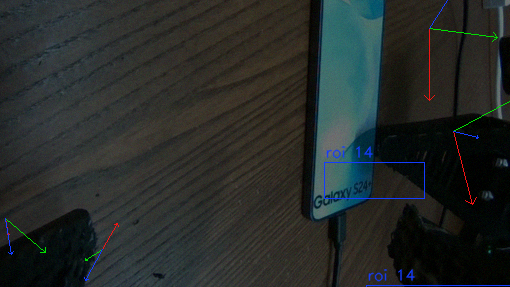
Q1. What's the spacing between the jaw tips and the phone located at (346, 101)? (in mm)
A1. 141 mm

